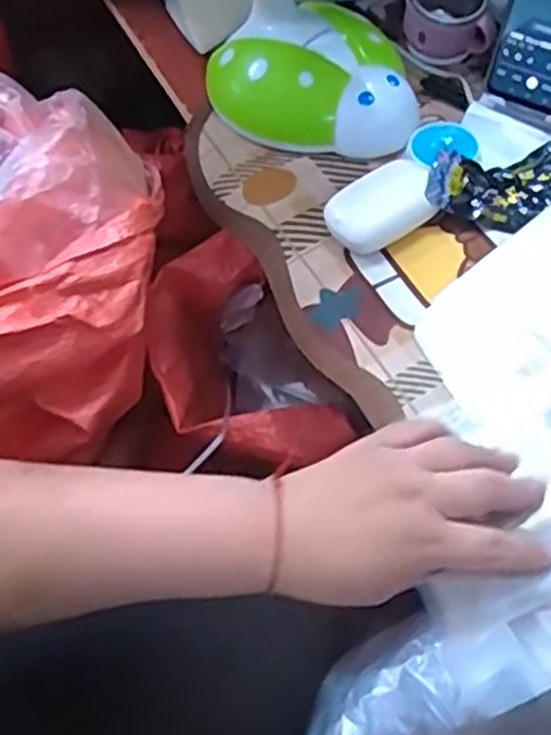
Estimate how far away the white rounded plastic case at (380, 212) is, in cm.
57.6
